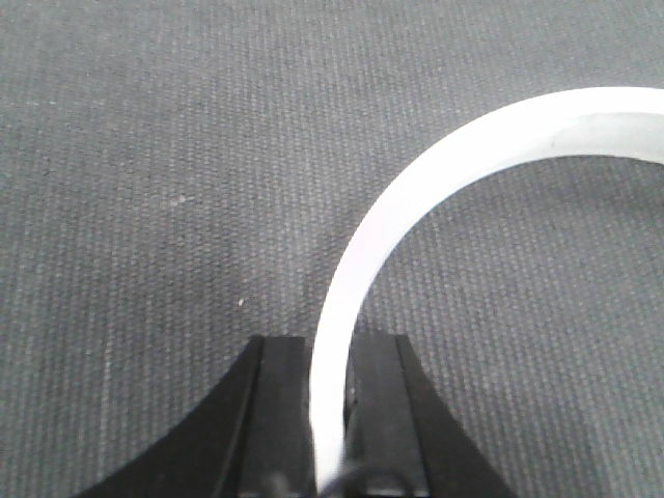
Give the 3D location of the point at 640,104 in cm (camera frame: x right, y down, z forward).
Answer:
(8.3, -3.2, 13.4)

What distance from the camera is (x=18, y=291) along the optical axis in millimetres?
139

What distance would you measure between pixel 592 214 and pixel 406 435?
0.108 metres

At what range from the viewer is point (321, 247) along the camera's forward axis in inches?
5.81

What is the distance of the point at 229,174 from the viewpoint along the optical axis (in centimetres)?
15.5

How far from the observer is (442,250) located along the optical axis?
0.150m

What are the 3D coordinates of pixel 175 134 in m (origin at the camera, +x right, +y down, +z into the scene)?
(-0.045, -0.029, 0.160)

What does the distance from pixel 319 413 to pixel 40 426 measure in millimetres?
73

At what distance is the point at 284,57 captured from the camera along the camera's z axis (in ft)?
0.569

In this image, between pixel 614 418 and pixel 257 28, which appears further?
pixel 257 28

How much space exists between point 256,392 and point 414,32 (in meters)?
0.139

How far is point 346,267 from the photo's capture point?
4.61 inches

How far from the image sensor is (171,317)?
138 millimetres

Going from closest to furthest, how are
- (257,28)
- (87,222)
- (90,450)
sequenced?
(90,450)
(87,222)
(257,28)

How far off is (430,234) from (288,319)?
0.159 feet

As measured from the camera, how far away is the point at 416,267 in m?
0.148

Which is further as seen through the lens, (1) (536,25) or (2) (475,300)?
(1) (536,25)

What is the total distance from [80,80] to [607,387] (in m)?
0.180

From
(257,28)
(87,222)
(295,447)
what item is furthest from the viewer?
(257,28)

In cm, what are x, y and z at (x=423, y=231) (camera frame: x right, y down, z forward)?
(3.1, 0.2, 15.2)

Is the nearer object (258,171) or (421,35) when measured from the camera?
(258,171)

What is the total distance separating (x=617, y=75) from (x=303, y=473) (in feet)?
0.559

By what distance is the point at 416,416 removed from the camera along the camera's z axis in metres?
0.086
